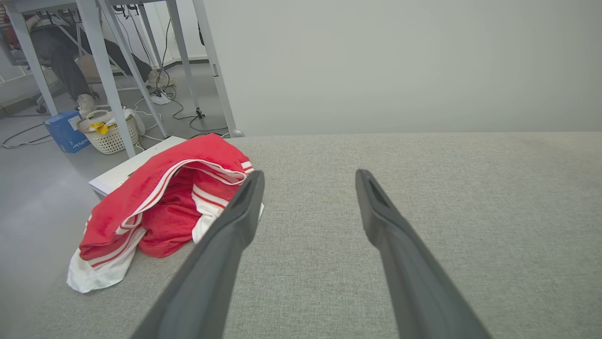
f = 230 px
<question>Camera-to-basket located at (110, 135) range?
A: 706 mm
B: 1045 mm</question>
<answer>B</answer>
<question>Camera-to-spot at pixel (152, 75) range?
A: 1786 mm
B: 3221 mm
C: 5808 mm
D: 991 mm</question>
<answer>A</answer>
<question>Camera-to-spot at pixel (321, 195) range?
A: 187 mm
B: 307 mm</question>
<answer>B</answer>
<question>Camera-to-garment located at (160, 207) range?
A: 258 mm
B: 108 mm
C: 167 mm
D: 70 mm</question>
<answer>A</answer>
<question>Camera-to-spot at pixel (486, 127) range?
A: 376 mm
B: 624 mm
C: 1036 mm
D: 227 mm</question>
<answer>B</answer>
